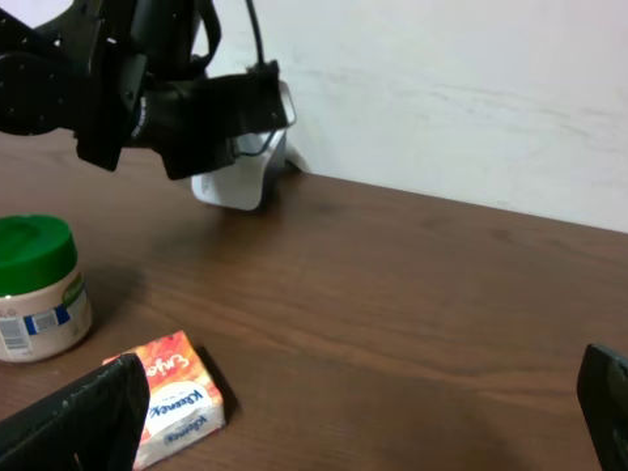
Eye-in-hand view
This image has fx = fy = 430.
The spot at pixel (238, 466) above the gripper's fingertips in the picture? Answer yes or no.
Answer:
No.
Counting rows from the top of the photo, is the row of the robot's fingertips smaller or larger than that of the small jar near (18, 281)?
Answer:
Larger.
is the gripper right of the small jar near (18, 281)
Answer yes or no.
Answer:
Yes.
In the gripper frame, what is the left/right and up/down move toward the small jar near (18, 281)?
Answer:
Left by 20.4 cm, down by 6.0 cm.
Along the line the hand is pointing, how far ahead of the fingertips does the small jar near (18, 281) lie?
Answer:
~14.4 cm.
